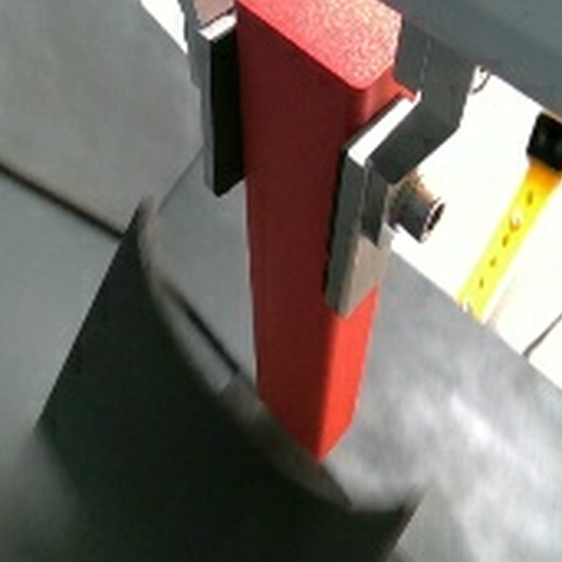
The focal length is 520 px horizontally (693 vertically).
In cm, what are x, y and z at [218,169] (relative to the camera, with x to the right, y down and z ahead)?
(-1.9, -2.5, 15.4)

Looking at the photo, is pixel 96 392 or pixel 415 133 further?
pixel 96 392

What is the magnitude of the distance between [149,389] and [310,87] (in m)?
0.087

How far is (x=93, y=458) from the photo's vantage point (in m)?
0.170

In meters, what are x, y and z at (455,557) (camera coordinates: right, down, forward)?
(0.113, 0.135, 0.330)

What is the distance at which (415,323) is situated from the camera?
45.7 cm

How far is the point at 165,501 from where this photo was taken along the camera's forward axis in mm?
151

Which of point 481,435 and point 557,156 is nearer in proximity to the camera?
point 481,435

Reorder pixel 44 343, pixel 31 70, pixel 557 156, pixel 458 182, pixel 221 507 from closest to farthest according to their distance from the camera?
pixel 221 507, pixel 44 343, pixel 31 70, pixel 557 156, pixel 458 182

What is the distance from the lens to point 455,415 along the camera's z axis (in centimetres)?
40.0

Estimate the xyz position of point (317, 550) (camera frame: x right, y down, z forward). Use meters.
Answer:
(0.009, 0.051, 0.126)

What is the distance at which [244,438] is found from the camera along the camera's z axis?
142 mm

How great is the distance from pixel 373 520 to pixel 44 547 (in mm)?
95

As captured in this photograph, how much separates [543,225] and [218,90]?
52.4 centimetres

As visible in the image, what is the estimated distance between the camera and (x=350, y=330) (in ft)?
0.582

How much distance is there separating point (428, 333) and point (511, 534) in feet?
0.478

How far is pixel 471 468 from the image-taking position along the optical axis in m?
0.372

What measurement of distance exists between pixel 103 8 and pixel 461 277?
430 mm

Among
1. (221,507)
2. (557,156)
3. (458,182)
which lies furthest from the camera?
(458,182)

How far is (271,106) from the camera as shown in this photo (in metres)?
0.138

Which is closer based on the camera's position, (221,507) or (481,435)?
(221,507)

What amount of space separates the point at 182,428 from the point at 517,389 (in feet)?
1.137

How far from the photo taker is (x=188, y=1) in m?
0.131
